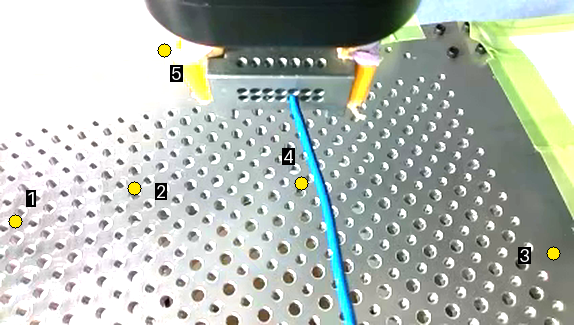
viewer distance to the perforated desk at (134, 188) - 30.2 cm
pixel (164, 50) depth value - 37.8 cm
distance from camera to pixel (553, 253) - 28.6 cm
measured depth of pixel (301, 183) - 30.9 cm
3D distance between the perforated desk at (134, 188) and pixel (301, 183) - 12.4 cm
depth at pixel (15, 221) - 28.6 cm
